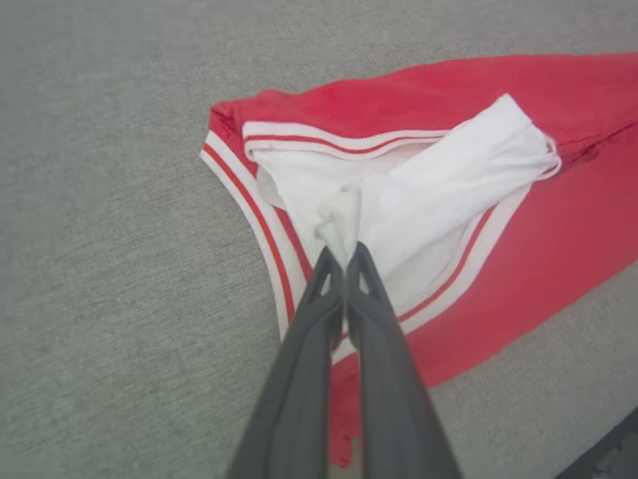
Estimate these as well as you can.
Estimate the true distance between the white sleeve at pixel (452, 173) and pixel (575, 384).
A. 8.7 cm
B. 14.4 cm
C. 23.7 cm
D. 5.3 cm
B
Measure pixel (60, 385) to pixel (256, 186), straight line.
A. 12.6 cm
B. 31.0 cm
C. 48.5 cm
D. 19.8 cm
A
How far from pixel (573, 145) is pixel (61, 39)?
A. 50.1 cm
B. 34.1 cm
B
